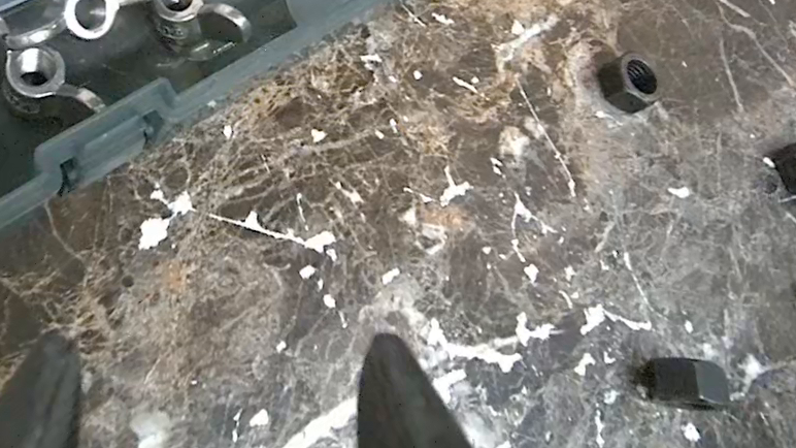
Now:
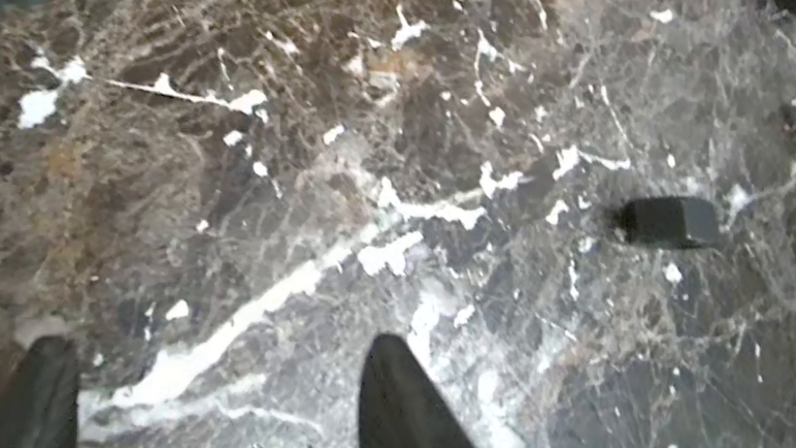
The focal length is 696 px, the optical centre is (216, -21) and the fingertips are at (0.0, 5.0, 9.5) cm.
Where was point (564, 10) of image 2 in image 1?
[590, 181]
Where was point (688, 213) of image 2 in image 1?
[700, 374]
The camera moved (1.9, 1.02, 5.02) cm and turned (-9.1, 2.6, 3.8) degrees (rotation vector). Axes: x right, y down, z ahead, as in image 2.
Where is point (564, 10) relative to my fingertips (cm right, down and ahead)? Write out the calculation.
Match in image 1: (590, 181)
Lens distortion: small, but non-square pixels can throw off triangulation
Depth ≈ 23.5 cm
Right of the camera = (x - centre x) · depth / focal length = (564 - 216) · 23.5 / 696 = 11.8 cm
Down from the camera = (y - centre y) · depth / focal length = (10 - (-21)) · 23.5 / 696 = 1.0 cm
From the fingertips = (right, down, depth) - fingertips = (11.8, 1.0, 23.5) - (0.0, 5.0, 9.5) = (11.8, -4.0, 14.0) cm
If I closed now, would that point be between the fingertips? no
